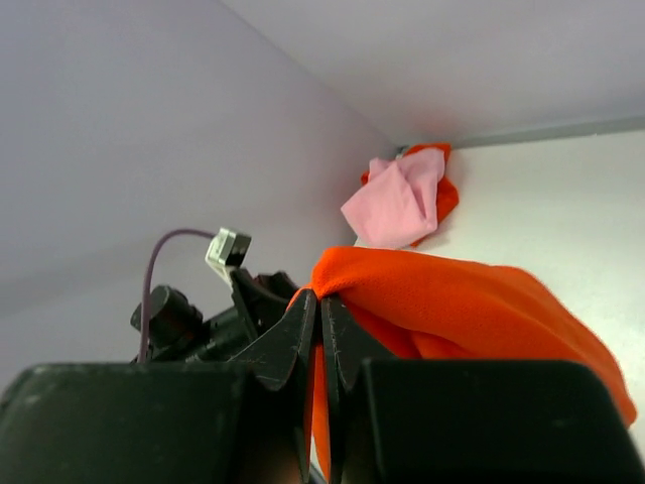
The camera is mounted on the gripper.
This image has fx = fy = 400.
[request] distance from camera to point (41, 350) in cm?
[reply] 70.0cm
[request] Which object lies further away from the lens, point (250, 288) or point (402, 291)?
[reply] point (250, 288)
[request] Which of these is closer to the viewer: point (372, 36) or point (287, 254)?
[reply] point (372, 36)
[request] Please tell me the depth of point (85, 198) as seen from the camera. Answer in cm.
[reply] 70.4cm
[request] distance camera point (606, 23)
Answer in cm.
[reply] 47.8cm
